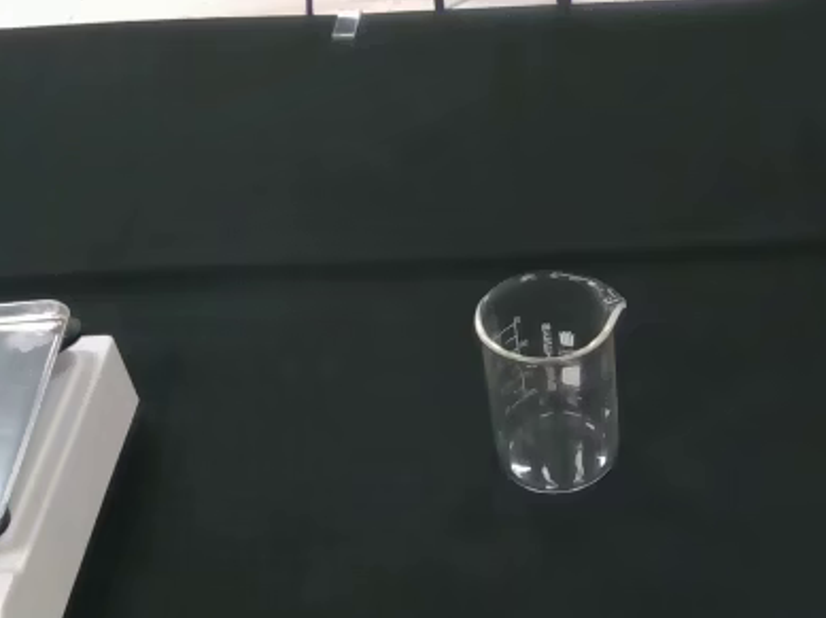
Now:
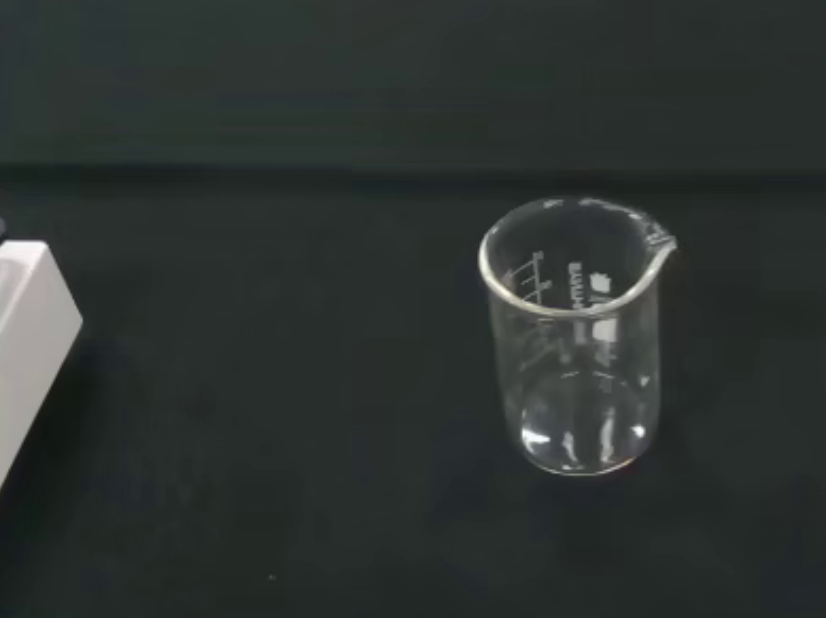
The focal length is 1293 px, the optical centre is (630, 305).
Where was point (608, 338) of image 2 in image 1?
[575, 383]
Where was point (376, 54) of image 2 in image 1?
[356, 165]
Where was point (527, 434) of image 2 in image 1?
[514, 465]
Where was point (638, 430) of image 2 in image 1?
[601, 456]
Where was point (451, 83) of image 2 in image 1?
[422, 186]
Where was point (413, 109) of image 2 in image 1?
[392, 209]
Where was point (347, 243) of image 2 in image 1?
[349, 323]
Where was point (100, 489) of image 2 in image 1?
[171, 533]
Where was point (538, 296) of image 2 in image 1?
[519, 351]
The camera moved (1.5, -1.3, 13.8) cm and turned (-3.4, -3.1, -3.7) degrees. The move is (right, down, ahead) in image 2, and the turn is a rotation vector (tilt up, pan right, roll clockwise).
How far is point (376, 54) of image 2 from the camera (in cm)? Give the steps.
Match in image 1: (356, 165)
Lens distortion: small
With the camera's turn undone = (356, 165) rotated by (3.4, 3.1, 3.7) degrees = (438, 73)
Disparity in x = 438 − 376 = 62 px
Pixels from centre = 438 − 630 = -192 px
Depth = (focal length × move right − pixels from centre × move ahead) / disparity = (1293 × 1.5 − (-192) × 13.8) / 62 = (1939.5 − (-2649.6)) / 62 = 4589.1 / 62 = 74.0 cm
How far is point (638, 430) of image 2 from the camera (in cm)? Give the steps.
Match in image 1: (601, 456)
Lens distortion: small
With the camera's turn undone = (601, 456) rotated by (3.4, 3.1, 3.7) degrees = (664, 379)
Disparity in y = 379 − 430 = -51 px
Pixels from centre = 379 − 305 = 74 px
Depth = (focal length × move down − pixels from centre × move ahead) / disparity = (1293 × (-1.3) − 74 × 13.8) / (-51) = (-1680.9 − 1021.2) / (-51) = -2702.1 / (-51) = 53.0 cm
